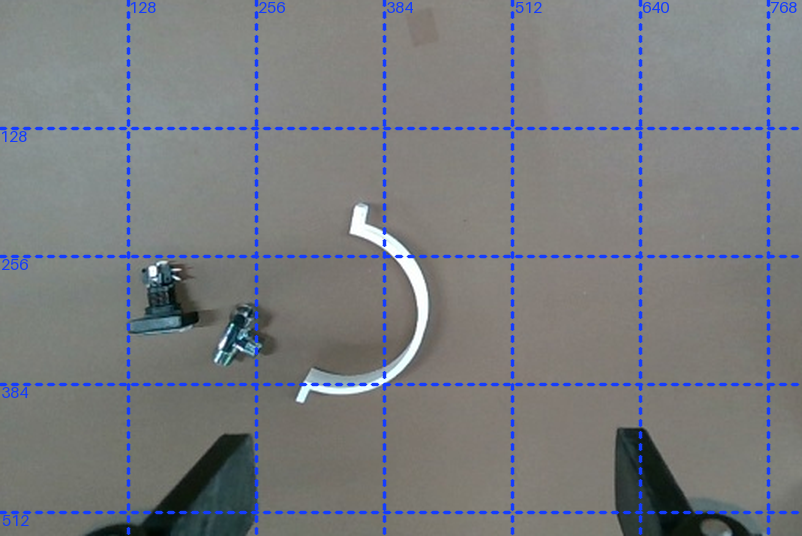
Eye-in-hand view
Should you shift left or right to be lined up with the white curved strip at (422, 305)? left
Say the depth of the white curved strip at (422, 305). ~21.7 in
